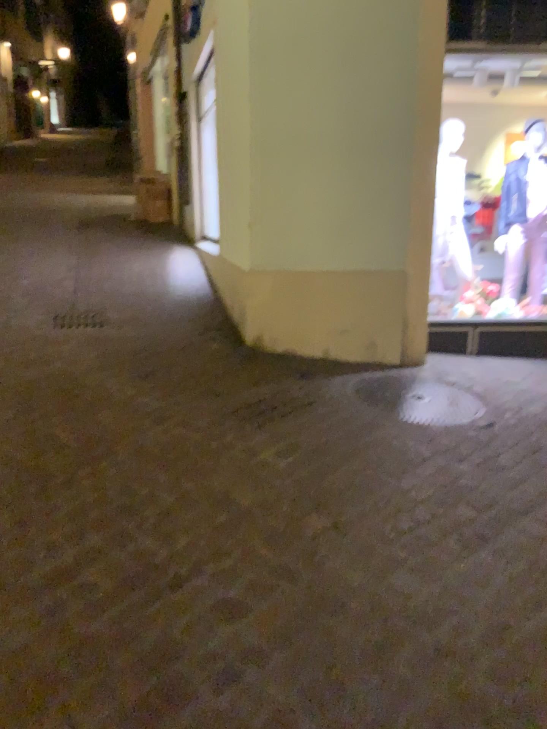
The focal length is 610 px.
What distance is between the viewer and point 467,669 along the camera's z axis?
5.31 feet

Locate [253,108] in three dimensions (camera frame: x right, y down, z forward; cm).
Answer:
(-12, -154, 379)

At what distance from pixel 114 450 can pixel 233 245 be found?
7.35ft

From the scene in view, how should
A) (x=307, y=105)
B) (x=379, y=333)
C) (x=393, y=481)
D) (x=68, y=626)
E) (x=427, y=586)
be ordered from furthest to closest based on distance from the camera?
1. (x=379, y=333)
2. (x=307, y=105)
3. (x=393, y=481)
4. (x=427, y=586)
5. (x=68, y=626)

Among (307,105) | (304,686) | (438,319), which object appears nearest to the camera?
(304,686)

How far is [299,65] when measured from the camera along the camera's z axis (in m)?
3.70

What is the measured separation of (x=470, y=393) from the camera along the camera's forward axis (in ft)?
11.9

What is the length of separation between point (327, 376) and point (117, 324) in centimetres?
166

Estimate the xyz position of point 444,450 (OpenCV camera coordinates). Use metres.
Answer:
(0.80, 0.44, 2.85)

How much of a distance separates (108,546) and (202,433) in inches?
35.9

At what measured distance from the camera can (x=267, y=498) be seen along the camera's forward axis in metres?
2.37

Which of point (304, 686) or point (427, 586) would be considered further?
point (427, 586)

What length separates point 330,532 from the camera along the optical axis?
2170 mm

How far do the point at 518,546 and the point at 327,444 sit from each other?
96 centimetres

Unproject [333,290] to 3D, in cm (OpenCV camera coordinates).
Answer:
(40, -43, 400)

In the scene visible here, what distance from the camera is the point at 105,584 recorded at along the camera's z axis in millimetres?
1863

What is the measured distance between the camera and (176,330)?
4363 mm

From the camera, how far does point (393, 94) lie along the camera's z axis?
374 cm

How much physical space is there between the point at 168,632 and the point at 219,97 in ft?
13.0

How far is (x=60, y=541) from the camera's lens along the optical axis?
2.05 meters

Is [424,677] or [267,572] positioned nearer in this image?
[424,677]

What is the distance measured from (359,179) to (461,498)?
2.22 m

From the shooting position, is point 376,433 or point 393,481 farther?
point 376,433
